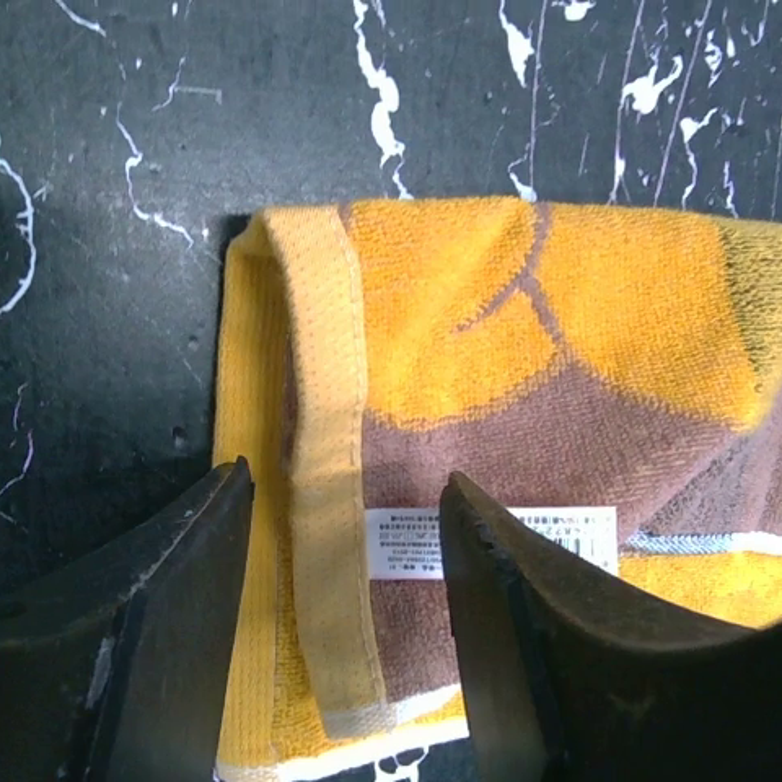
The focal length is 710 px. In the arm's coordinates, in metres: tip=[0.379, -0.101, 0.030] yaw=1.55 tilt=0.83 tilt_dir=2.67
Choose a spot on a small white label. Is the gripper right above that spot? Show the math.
Small white label: pixel (404, 528)
Going straight down, the gripper lands at: (341, 486)
Gap right in the image: about 0.013 m
Gap up in the image: about -0.011 m
Image right, in the arm's axes = (cos(yaw), sin(yaw)) = (cos(1.55), sin(1.55)) = (0.021, 1.000)
Image up, in the arm's axes = (-sin(yaw), cos(yaw)) = (-1.000, 0.021)
Move = gap right * image right + gap up * image up = 0.013 * (0.021, 1.000) + (-0.011) * (-1.000, 0.021) = (0.011, 0.013) m
New position = tip + move = (0.379, -0.101) + (0.011, 0.013) = (0.390, -0.088) m
Length of the move = sqrt(0.011^2 + 0.013^2) = 0.017 m
Lined up (within 0.02 m)? 0.017 < 0.02, so yes
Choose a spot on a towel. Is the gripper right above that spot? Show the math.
Towel: pixel (750, 382)
Going straight down, the gripper lands at: (341, 486)
Gap right in the image: about 0.102 m
Gap up in the image: about 0.018 m
Image right, in the arm's axes = (cos(yaw), sin(yaw)) = (cos(1.55), sin(1.55)) = (0.021, 1.000)
Image up, in the arm's axes = (-sin(yaw), cos(yaw)) = (-1.000, 0.021)
Move = gap right * image right + gap up * image up = 0.102 * (0.021, 1.000) + 0.018 * (-1.000, 0.021) = (-0.016, 0.102) m
New position = tip + move = (0.379, -0.101) + (-0.016, 0.102) = (0.363, 0.001) m
Length of the move = sqrt((-0.016)^2 + 0.102^2) = 0.103 m
Lined up (within 0.02 m)? 0.103 >= 0.02, so no
